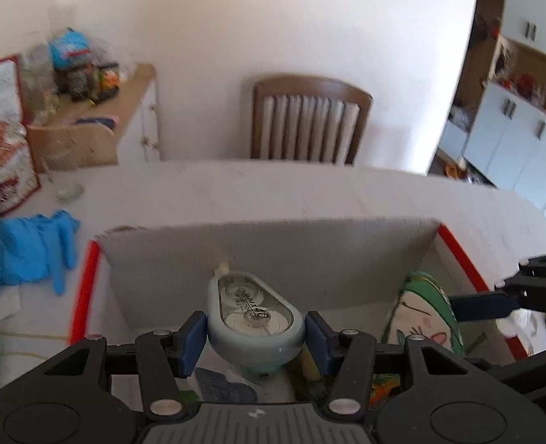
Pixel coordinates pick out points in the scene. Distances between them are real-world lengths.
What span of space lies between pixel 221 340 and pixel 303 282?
0.14m

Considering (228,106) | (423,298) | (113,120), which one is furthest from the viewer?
(228,106)

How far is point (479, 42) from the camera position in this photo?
2124mm

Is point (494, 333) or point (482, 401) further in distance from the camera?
point (494, 333)

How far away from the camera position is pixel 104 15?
27.94 inches

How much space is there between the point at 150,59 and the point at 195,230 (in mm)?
941

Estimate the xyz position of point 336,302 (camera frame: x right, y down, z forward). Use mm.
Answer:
(61, 75, 278)

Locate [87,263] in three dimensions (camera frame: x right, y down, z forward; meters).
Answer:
(-0.113, 0.024, 0.159)

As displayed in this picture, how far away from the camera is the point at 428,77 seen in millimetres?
1099

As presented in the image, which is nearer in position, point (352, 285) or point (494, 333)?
point (494, 333)

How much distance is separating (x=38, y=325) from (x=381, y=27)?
127.8 cm

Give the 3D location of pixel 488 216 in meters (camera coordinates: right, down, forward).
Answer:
(0.421, -0.019, 0.484)

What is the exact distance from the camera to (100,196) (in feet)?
1.25

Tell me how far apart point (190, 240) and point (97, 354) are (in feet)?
0.42

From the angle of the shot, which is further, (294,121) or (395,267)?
(294,121)

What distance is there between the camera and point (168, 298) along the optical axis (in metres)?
0.22

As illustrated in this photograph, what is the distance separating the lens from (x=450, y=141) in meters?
2.54

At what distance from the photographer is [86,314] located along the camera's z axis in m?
0.14

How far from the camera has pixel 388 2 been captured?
2.836ft

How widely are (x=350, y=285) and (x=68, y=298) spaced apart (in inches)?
10.89

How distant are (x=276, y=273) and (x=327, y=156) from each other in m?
1.01

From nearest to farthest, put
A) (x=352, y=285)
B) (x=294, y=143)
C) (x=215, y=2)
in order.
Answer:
(x=352, y=285)
(x=215, y=2)
(x=294, y=143)

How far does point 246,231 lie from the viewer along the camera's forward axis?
20.5cm
